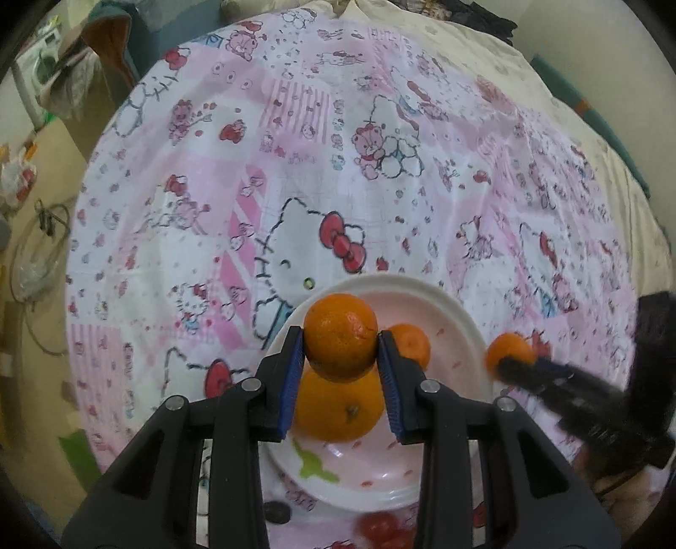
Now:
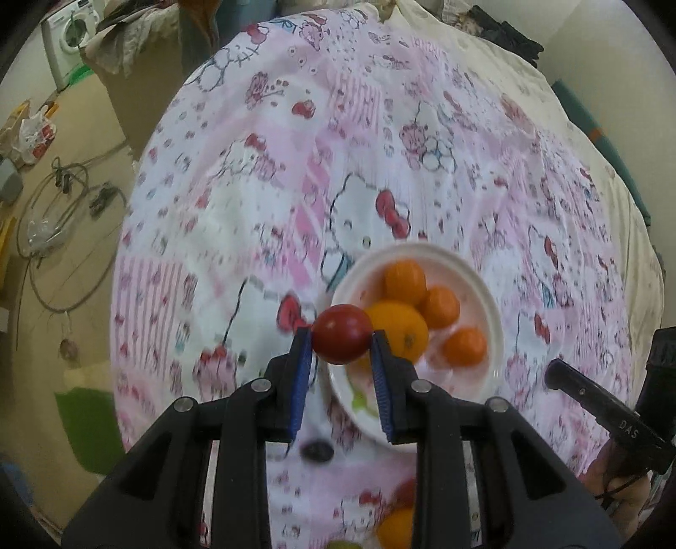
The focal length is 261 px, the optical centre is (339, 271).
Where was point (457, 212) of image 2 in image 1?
[426, 224]
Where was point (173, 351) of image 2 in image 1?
[125, 417]
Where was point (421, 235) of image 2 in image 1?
[379, 262]
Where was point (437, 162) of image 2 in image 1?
[398, 166]
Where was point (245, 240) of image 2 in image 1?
[165, 305]
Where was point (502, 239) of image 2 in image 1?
[489, 246]
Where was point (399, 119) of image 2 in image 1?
[352, 121]
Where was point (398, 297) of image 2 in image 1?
hidden
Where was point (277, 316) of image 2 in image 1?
[205, 386]
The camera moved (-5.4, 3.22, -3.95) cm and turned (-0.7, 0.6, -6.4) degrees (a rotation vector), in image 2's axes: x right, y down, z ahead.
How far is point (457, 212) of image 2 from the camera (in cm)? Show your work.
Match in image 1: (426, 224)
Lens distortion: too large to triangulate
Estimated depth ≈ 29.4 cm
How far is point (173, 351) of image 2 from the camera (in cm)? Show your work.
Match in image 1: (125, 417)
Lens distortion: too large to triangulate
Estimated depth ≈ 17.0 cm
